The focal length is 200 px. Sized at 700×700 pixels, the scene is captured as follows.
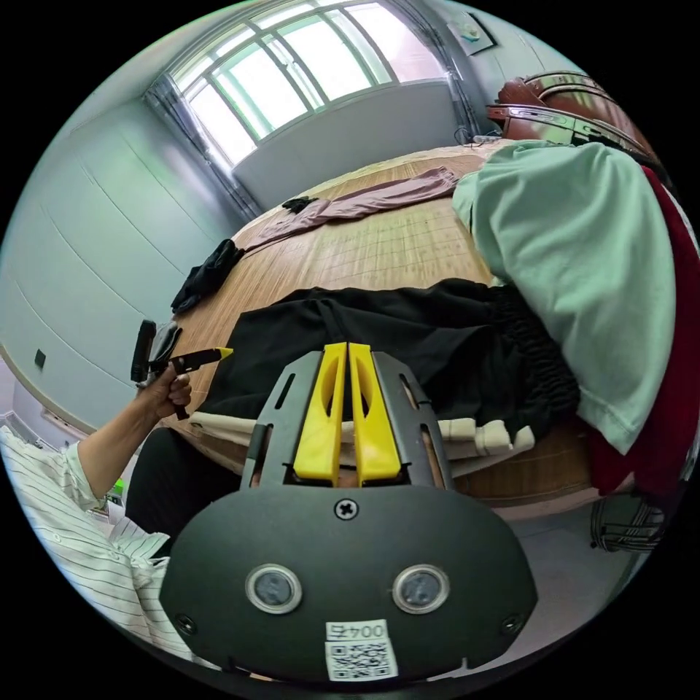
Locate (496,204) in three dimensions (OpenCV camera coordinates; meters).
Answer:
(0.194, -0.198, 0.181)

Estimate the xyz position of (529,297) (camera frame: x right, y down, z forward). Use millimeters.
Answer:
(197, -62, 166)

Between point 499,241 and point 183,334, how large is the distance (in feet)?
4.243

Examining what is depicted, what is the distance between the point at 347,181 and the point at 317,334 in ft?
4.510

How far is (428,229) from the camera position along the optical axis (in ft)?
1.555

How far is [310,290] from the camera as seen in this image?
472mm

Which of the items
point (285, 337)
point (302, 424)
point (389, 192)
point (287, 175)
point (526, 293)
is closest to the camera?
point (302, 424)

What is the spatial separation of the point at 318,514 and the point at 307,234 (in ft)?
3.047

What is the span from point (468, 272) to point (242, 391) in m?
0.531

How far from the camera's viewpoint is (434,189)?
1.910 ft

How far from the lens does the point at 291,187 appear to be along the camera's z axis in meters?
2.001

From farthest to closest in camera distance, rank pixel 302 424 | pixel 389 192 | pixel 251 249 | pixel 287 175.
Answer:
pixel 287 175 → pixel 251 249 → pixel 389 192 → pixel 302 424

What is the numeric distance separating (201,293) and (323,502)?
50.69 inches

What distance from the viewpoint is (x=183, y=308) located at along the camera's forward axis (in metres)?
1.006

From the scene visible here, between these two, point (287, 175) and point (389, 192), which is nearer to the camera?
point (389, 192)

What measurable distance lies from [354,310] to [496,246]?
0.824 feet

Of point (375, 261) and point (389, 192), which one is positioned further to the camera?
point (389, 192)

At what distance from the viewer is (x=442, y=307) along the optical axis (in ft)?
0.879

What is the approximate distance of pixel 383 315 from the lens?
0.330 metres

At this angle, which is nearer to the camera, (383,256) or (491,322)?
(491,322)

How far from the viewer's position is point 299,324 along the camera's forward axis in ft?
1.398

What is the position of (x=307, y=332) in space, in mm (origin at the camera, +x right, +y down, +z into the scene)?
(-87, -43, 401)

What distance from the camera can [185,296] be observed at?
0.982 m
